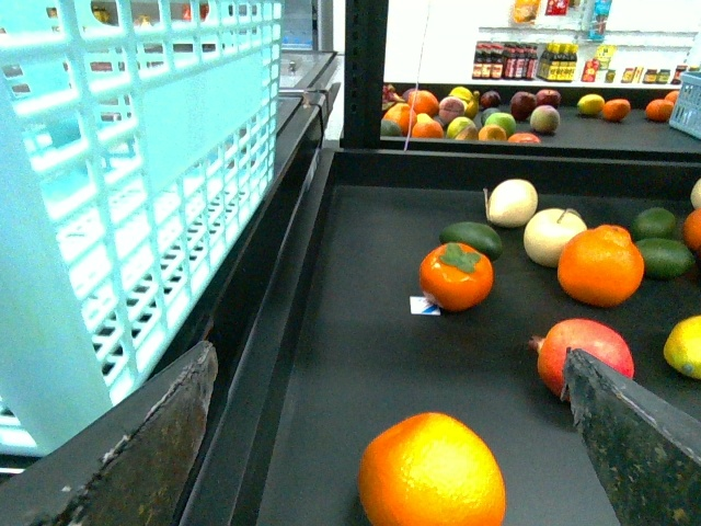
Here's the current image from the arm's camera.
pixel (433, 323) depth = 54.7 cm.
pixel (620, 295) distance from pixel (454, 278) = 21.3 cm.
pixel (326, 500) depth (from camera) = 34.7 cm.
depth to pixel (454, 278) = 53.6 cm.
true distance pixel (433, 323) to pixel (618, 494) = 46.8 cm.
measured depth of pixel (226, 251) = 32.1 cm.
